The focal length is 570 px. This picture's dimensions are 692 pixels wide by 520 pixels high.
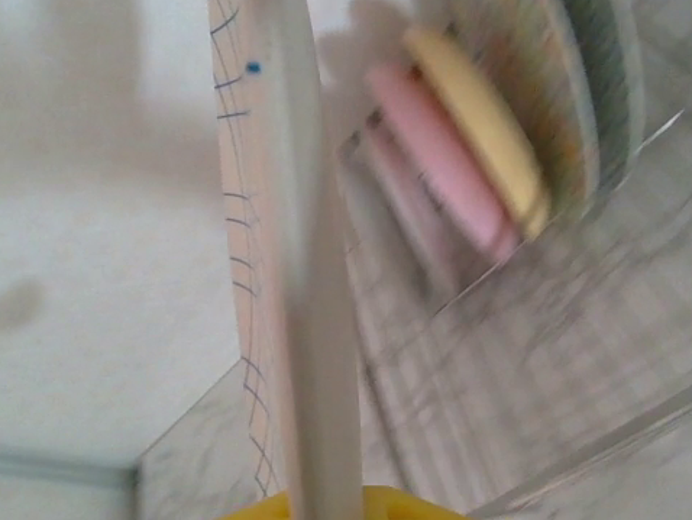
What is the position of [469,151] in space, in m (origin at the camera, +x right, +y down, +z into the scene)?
(0.086, -0.075, 0.399)

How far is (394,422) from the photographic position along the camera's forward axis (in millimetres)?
574

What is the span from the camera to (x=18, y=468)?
902 mm

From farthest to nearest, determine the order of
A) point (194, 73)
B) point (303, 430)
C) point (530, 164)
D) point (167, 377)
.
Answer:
point (167, 377), point (194, 73), point (530, 164), point (303, 430)

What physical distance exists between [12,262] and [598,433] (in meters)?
0.612

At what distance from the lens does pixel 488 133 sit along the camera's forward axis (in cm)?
38.4

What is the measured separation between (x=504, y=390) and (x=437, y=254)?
0.480 feet

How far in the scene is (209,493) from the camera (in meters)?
0.788

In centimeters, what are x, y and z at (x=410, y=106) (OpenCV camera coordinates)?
(4.5, -10.8, 40.8)

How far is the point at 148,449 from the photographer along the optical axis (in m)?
0.980

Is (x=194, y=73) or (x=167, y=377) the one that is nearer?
(x=194, y=73)

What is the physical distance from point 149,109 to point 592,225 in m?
0.411

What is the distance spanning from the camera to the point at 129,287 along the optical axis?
0.694 m

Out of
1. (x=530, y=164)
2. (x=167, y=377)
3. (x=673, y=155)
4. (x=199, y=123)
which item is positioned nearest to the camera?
(x=530, y=164)

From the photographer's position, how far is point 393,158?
42.6cm

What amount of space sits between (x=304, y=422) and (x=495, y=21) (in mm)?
460

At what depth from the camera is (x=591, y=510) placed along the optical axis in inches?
15.79

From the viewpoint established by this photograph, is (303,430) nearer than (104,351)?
Yes

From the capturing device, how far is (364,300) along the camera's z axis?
0.681m

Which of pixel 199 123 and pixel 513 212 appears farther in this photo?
pixel 199 123

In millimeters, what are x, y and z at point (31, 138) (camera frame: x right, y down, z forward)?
(-292, -113, 530)

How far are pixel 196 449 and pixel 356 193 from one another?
18.84 inches

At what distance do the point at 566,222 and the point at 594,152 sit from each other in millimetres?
159
